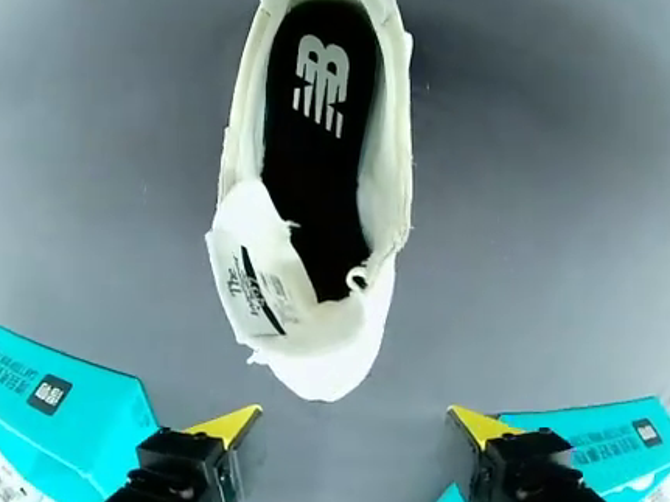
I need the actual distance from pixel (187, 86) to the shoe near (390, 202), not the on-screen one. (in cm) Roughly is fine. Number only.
18

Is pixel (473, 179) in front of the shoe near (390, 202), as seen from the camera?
nope

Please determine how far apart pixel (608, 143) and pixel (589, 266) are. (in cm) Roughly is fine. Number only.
12

